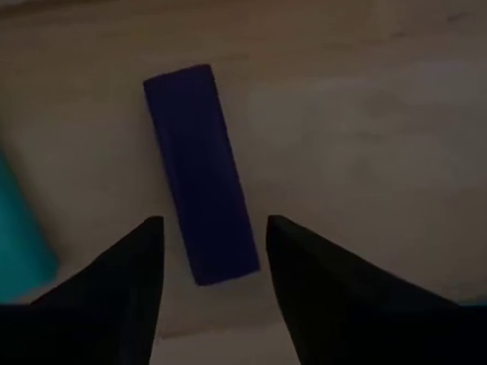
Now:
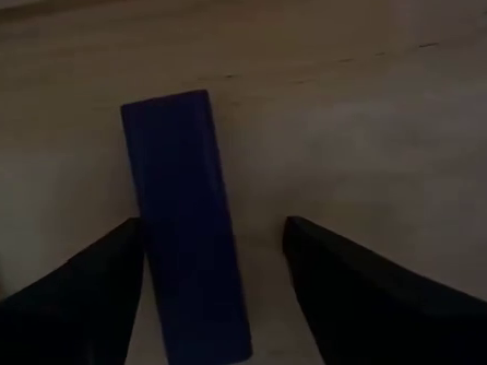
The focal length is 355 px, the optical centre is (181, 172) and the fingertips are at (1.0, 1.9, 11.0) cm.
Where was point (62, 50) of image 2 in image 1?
[100, 33]
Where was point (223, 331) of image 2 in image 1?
[233, 248]
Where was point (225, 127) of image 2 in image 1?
[229, 94]
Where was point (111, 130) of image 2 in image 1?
[137, 99]
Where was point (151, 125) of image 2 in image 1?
[169, 98]
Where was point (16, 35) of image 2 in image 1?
[63, 20]
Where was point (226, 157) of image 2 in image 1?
[230, 118]
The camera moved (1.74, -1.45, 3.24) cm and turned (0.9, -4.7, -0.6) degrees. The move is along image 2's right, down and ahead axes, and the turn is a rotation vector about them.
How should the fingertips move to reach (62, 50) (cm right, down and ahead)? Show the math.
Same point in image 1: (100, 33)
Lens distortion: small
Corrected for the turn = (100, 33) rotated by (-0.9, 4.7, 0.6) degrees = (132, 41)
Shift in x = 132 - 62 = 70 px
Pixels from centre = 132 - 181 = -49 px
Depth = (focal length · move right - pixels from centre · move ahead) / shift = (355 · 1.74 - (-49) · 3.24) / 70 = (617.7 - (-158.76)) / 70 = 776.46 / 70 = 11.1 cm
Right of the camera = (x - centre x) · depth / focal length = (62 - 181) · 11.1 / 355 = -3.7 cm
Down from the camera = (y - centre y) · depth / focal length = (50 - 172) · 11.1 / 355 = -3.8 cm
Offset = (right, down, depth) - fingertips = (-3.7, -3.8, 11.1) - (1.0, 1.9, 11.0) = (-4.7, -5.7, 0.1) cm
Between the fingers? no
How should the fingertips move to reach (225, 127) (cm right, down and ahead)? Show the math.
Same point in image 1: (229, 94)
Lens distortion: small
Corrected for the turn = (229, 94) rotated by (-0.9, 4.7, 0.6) degrees = (260, 99)
Shift in x = 260 - 225 = 35 px
Pixels from centre = 260 - 181 = 79 px
Depth = (focal length · move right - pixels from centre · move ahead) / shift = (355 · 1.74 - 79 · 3.24) / 35 = (617.7 - 255.96) / 35 = 361.74 / 35 = 10.3 cm
Right of the camera = (x - centre x) · depth / focal length = (225 - 181) · 10.3 / 355 = 1.3 cm
Down from the camera = (y - centre y) · depth / focal length = (127 - 172) · 10.3 / 355 = -1.3 cm
Offset = (right, down, depth) - fingertips = (1.3, -1.3, 10.3) - (1.0, 1.9, 11.0) = (0.3, -3.2, -0.7) cm
Between the fingers? no
